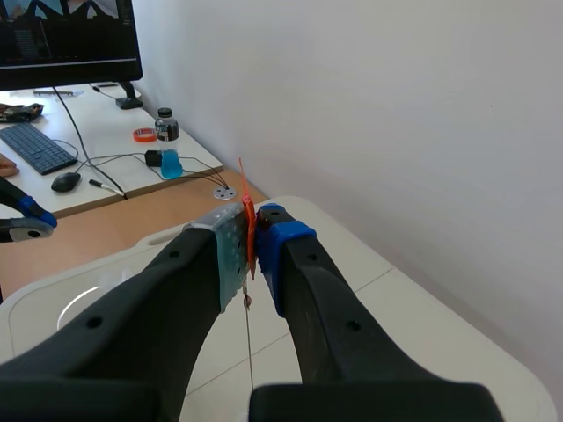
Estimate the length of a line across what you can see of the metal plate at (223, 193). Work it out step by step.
Real span ≈ 7.2 cm
Edge pixels: (213, 192), (236, 194)
Span in pixels = sqrt((236 - 213)^2 + (194 - 192)^2) = 23 px
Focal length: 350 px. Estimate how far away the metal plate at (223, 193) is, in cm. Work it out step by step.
Distance = focal length * real span / span in pixels = 350 * 7.2 / 23 = 109.6 cm
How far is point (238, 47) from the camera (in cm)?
96.1
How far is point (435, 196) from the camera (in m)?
0.63
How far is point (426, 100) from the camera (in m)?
0.59
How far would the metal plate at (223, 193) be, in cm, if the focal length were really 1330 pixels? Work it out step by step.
Distance = focal length * real span / span in pixels = 1330 * 7.2 / 23 = 416.3 cm
